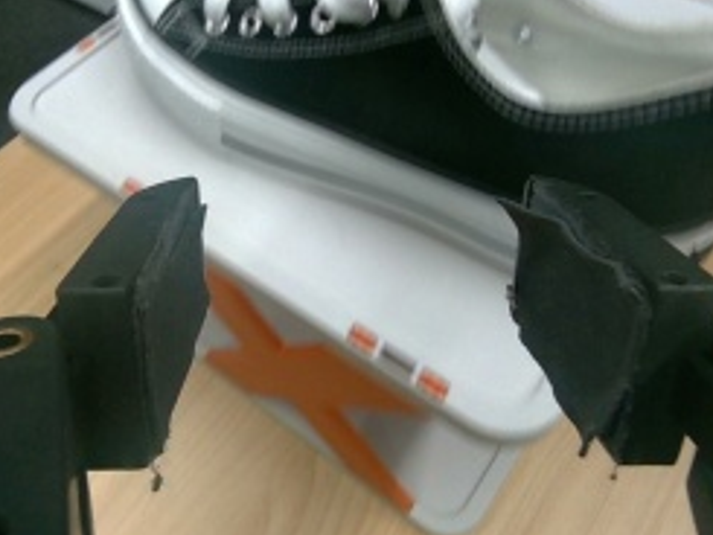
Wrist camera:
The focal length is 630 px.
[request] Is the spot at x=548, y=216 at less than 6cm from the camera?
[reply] no
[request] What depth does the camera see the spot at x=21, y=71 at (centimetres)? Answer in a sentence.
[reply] Looking through the camera, the spot at x=21, y=71 is about 151.3cm away.
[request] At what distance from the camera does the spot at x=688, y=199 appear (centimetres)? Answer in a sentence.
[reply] Looking through the camera, the spot at x=688, y=199 is about 20.3cm away.
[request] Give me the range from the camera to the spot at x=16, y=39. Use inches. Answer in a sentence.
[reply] The spot at x=16, y=39 appears at a camera distance of 62.3in.
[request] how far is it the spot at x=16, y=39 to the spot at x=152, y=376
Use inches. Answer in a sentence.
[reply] The vector from the spot at x=16, y=39 to the spot at x=152, y=376 has a length of 72.6in.
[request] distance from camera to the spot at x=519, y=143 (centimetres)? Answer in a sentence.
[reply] From the viewpoint of this photo, the spot at x=519, y=143 is 20.1cm away.
